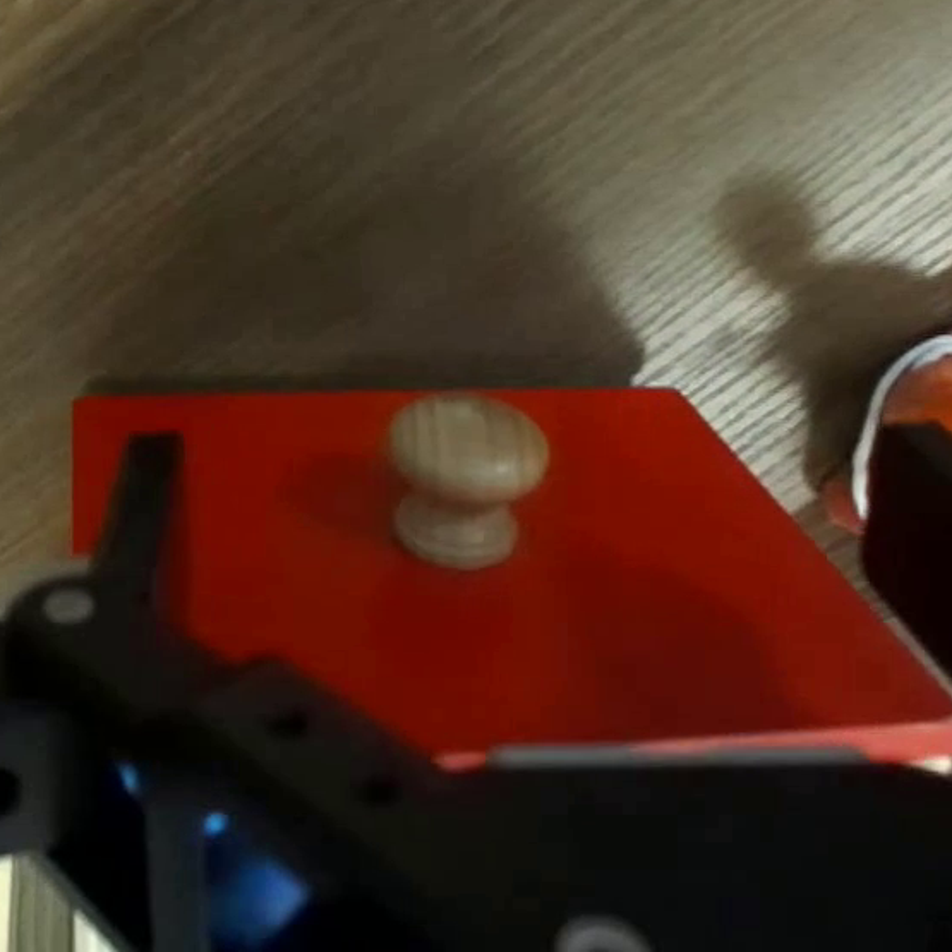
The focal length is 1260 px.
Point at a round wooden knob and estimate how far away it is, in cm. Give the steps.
Pixel: (469, 448)
Endpoints: (469, 395), (469, 568)
Span in pixels = 568 − 395 = 173 px
Actual span ≈ 2.6 cm
Depth = focal length × actual span / span in pixels = 1260 × 2.6 / 173 = 18.9 cm
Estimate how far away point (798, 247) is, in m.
0.231
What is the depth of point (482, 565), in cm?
17.6
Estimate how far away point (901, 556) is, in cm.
15.4
